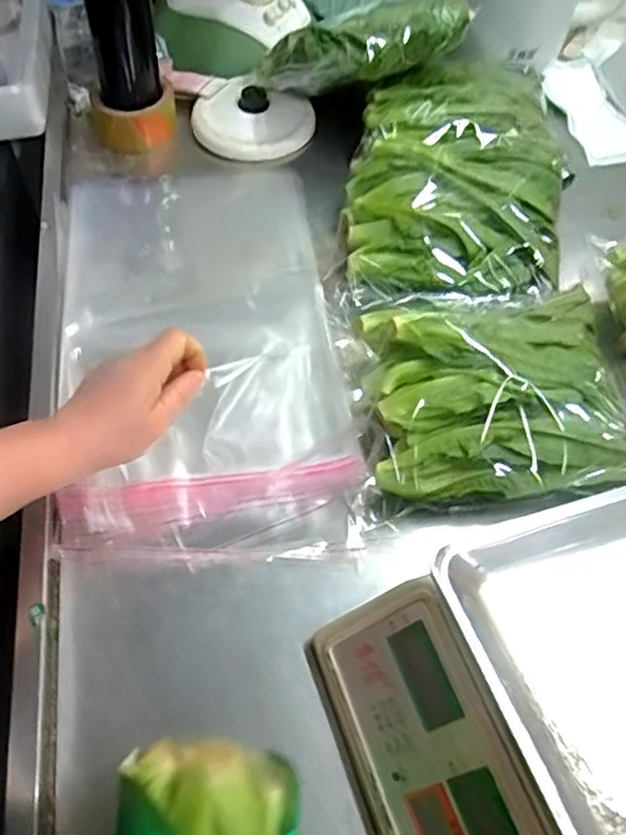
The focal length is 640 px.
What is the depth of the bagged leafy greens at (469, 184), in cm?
65.7
